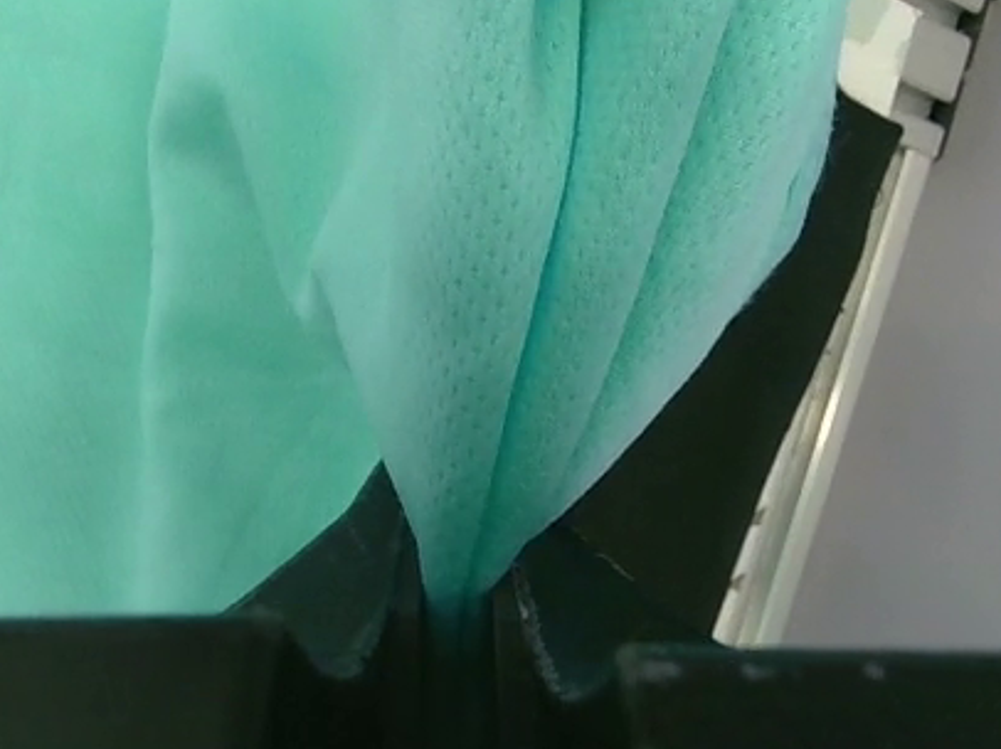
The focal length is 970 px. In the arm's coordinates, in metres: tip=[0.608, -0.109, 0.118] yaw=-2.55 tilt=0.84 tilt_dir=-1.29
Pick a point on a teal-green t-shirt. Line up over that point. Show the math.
Teal-green t-shirt: at (595, 230)
Spot straight below the gripper: (368, 404)
Gap right in the picture ≈ -0.006 m, ignoring height (the point only appears right of the landing spot because of the viewpoint)
Gap up in the picture ≈ 0.034 m
Picture right, in the arm's axes = (cos(yaw), sin(yaw)) = (cos(-2.55), sin(-2.55)) = (-0.830, -0.558)
Picture up, in the arm's axes = (-sin(yaw), cos(yaw)) = (0.558, -0.830)
Move = gap right × picture right + gap up × picture up = -0.006 × (-0.830, -0.558) + 0.034 × (0.558, -0.830) = (0.024, -0.025) m
New position = tip + move = (0.608, -0.109) + (0.024, -0.025) = (0.632, -0.134) m
Length of the move = √(0.024² + (-0.025)²) = 0.035 m
Lined up already (within 0.02 m)? 0.035 ≥ 0.02, so no
